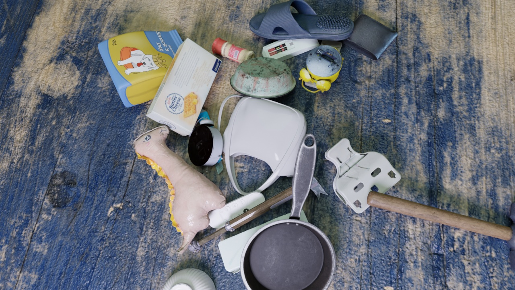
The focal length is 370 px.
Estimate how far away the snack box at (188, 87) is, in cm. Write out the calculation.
Edge pixels: (205, 49), (167, 125)
Real size ≈ 20.3 cm
Size in pixels = √((205 − 167)² + (125 − 49)²) = 85 px
Depth = focal length × real size / size in pixels = 370 × 20.3 / 85 = 88.4 cm
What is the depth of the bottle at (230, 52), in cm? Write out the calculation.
Edge pixels: (213, 41), (253, 57)
Real size ≈ 10.9 cm
Size in pixels = √((253 − 213)² + (57 − 41)²) = 43 px
Depth = focal length × real size / size in pixels = 370 × 10.9 / 43 = 93.8 cm
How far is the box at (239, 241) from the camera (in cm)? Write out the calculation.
Edge pixels: (221, 257), (307, 221)
Real size ≈ 19.9 cm
Size in pixels = √((307 − 221)² + (257 − 221)²) = 93 px
Depth = focal length × real size / size in pixels = 370 × 19.9 / 93 = 79.2 cm
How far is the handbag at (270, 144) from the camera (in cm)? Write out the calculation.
Edge pixels: (244, 96), (244, 195)
Real size ≈ 22.6 cm
Size in pixels = 195 − 96 = 99 px
Depth = focal length × real size / size in pixels = 370 × 22.6 / 99 = 84.5 cm
